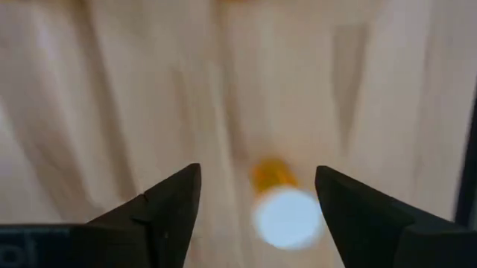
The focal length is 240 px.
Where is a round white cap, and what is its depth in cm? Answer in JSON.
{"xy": [287, 219], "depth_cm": 16.6}
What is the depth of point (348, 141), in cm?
22.2
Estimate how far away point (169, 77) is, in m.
0.195
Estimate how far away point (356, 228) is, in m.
0.076
